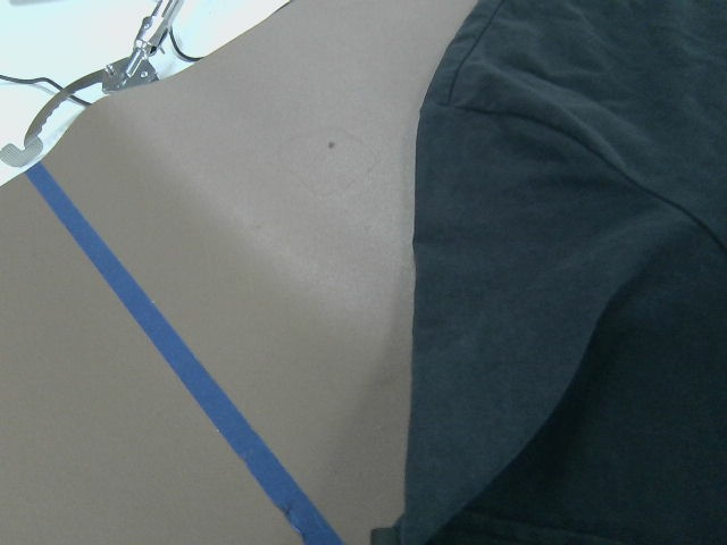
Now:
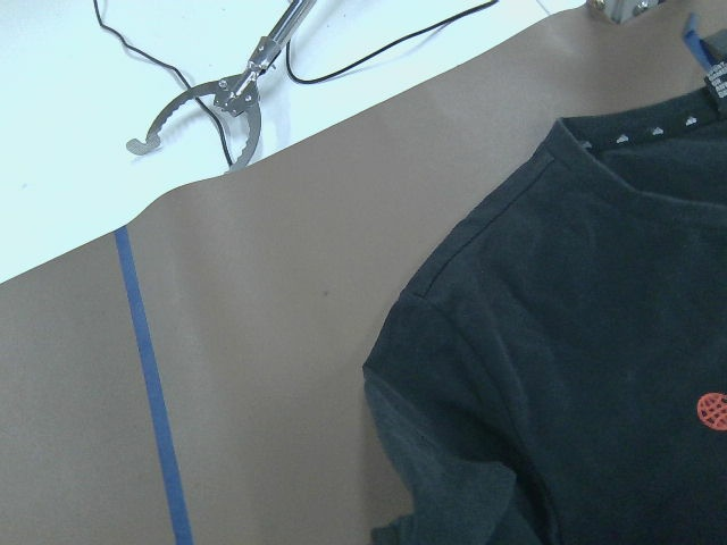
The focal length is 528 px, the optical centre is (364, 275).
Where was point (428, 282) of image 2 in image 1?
[447, 90]
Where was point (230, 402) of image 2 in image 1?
[258, 278]
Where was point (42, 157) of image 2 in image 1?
out of view
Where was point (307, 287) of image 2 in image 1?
[307, 143]
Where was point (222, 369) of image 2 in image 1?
[232, 250]
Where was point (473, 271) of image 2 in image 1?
[490, 67]
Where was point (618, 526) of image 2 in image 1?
out of view
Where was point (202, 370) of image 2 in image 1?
[206, 260]
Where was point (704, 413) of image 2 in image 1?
out of view
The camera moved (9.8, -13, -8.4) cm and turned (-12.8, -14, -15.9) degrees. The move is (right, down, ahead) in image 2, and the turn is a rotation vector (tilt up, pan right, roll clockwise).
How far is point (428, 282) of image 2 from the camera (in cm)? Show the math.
Same point in image 1: (447, 90)
Lens distortion: small
Without the rotation = (447, 90) rotated by (12.8, 14, 15.9) degrees = (683, -22)
Parallax in y = -22 - 282 = -304 px
Pixels from centre = -22 - 275 = -297 px
Depth = (focal length × move down - pixels from centre × move ahead) / parallax = (528 × (-13) - (-297) × (-8.4)) / (-304) = (-6864 - 2494.8) / (-304) = -9358.8 / (-304) = 30.8 cm
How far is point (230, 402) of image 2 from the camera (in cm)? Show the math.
Same point in image 1: (258, 278)
Lens distortion: small
Without the rotation = (258, 278) rotated by (12.8, 14, 15.9) degrees = (406, 148)
Parallax in y = 148 - 402 = -254 px
Pixels from centre = 148 - 275 = -127 px
Depth = (focal length × move down - pixels from centre × move ahead) / parallax = (528 × (-13) - (-127) × (-8.4)) / (-254) = (-6864 - 1066.8) / (-254) = -7930.8 / (-254) = 31.2 cm
